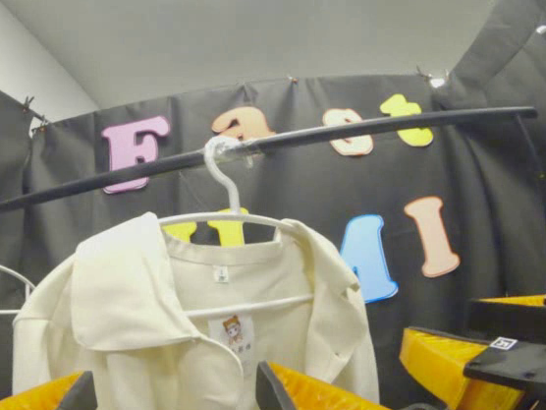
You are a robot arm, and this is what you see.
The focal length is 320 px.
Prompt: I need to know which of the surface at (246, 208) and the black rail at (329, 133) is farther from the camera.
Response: surface at (246, 208)

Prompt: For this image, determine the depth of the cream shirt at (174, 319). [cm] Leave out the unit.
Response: 21.4

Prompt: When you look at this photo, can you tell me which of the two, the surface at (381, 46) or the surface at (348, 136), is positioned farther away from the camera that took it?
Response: surface at (381, 46)

